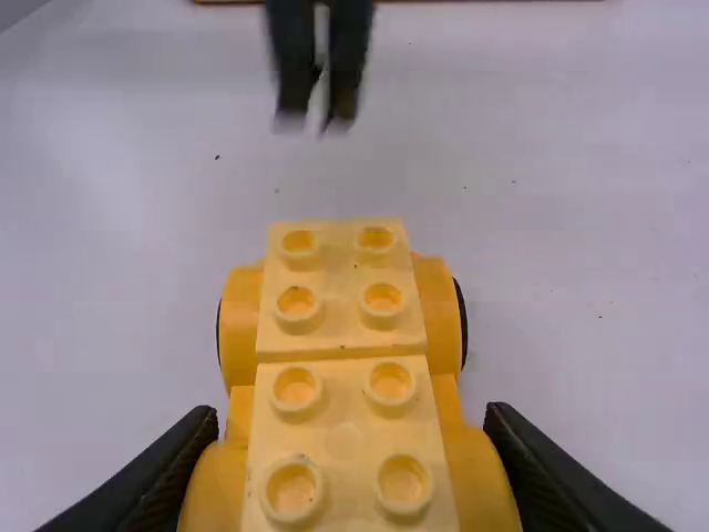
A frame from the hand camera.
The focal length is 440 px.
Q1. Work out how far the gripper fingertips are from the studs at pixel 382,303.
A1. 0.030 metres away.

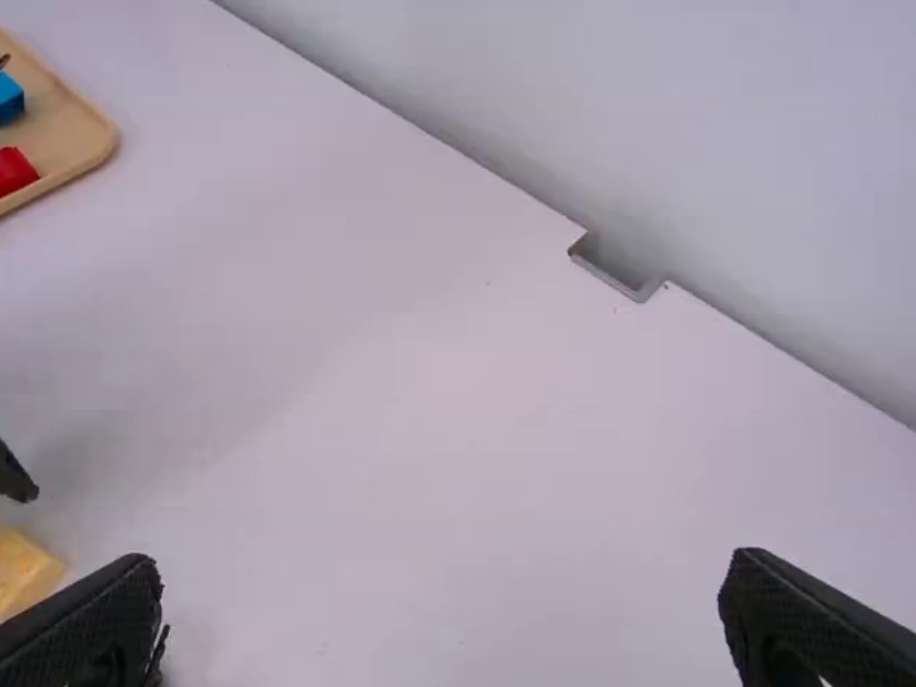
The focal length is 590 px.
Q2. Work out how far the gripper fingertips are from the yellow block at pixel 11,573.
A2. 0.286 metres away.

